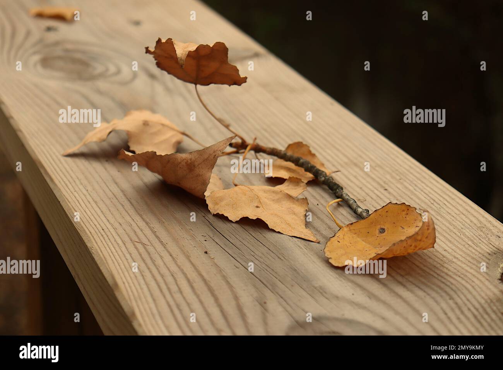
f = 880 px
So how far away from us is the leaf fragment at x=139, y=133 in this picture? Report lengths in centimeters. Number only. 34.8
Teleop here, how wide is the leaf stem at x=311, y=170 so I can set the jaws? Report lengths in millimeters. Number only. 3
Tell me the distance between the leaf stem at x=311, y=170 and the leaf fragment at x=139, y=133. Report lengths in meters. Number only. 0.070
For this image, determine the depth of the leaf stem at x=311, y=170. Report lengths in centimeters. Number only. 33.3
